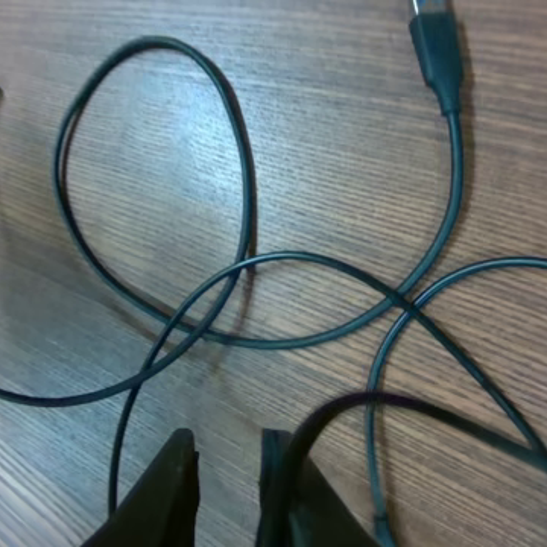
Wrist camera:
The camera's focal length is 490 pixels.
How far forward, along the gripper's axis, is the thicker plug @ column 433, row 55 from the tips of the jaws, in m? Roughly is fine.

0.12 m in the pointing direction.

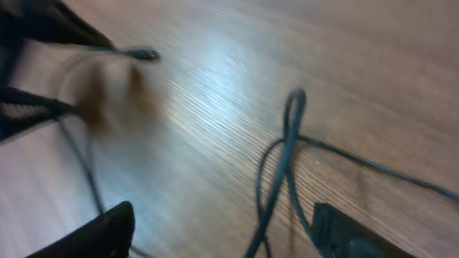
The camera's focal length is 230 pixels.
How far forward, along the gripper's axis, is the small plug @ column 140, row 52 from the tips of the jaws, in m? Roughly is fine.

0.18 m in the pointing direction.

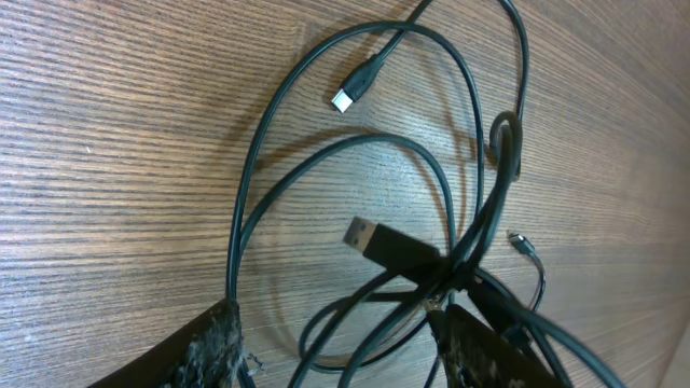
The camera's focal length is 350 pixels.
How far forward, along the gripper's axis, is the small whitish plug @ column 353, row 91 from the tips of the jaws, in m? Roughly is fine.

0.08 m in the pointing direction.

